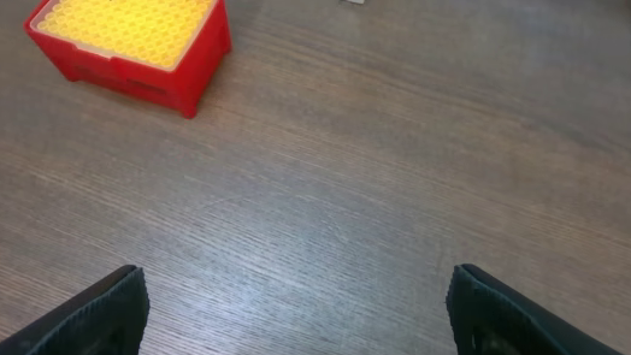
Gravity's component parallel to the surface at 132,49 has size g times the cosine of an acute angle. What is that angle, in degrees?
87

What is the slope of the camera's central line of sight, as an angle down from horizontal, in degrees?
68

